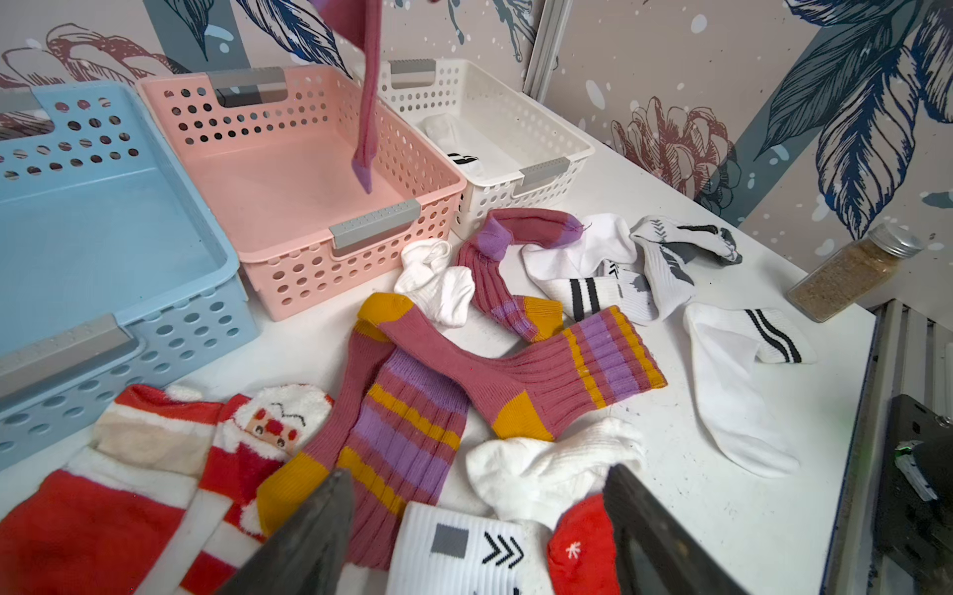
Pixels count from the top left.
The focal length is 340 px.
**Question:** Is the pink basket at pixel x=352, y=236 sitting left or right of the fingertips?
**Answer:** I'd say left.

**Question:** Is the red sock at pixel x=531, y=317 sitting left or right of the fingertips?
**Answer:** I'd say right.

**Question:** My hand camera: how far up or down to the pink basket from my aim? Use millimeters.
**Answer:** 4 mm up in the wrist view.

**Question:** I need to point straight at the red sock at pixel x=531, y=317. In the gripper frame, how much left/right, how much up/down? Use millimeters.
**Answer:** The gripper should go 55 mm right and 80 mm down.

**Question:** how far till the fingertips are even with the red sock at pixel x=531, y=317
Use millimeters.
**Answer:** I'd say 217 mm.

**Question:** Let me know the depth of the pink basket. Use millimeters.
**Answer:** I'd say 264 mm.

